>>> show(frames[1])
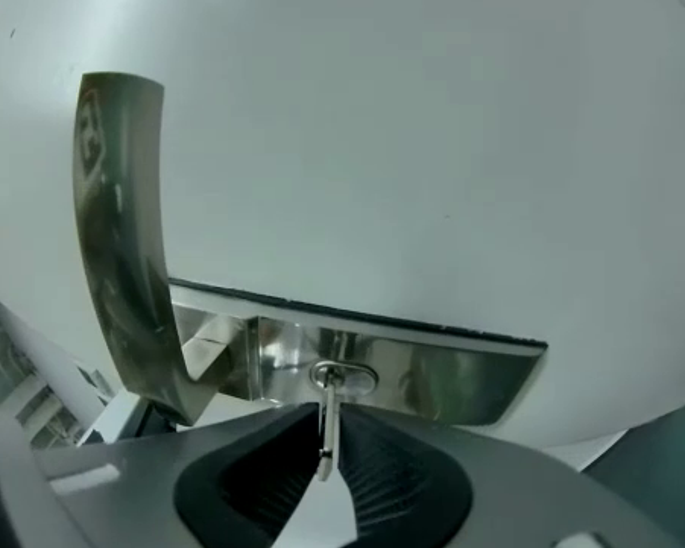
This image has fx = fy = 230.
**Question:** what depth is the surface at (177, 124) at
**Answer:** Somewhere near 9.8 cm.

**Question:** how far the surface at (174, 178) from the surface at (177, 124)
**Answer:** I get 3.0 cm.

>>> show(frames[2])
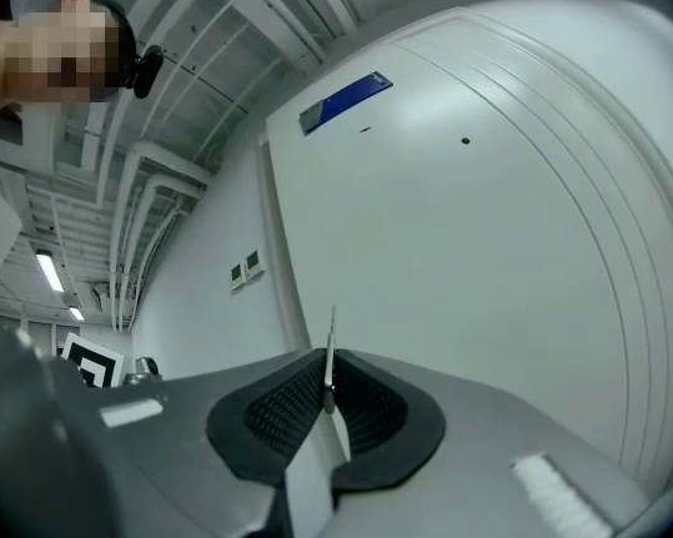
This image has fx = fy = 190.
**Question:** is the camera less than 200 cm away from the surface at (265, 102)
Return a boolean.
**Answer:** True

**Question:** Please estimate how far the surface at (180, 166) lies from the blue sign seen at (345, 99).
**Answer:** Around 95.0 cm.

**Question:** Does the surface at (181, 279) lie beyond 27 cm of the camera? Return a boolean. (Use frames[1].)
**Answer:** False

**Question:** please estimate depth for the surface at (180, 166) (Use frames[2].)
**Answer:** Its depth is about 76.2 cm.

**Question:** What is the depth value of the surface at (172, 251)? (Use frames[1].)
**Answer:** 12.0 cm or so.

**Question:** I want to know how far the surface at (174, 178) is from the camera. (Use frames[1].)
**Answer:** Estimated at 10.7 cm.

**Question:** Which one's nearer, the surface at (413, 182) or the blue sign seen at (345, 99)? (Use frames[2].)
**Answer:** Closer: the surface at (413, 182)

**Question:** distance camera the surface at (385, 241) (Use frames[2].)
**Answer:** Estimated at 32.4 cm.

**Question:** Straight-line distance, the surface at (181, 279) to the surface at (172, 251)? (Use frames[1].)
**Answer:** Close to 1.9 cm.

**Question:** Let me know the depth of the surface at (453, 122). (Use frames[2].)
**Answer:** I'd estimate 28.9 cm.

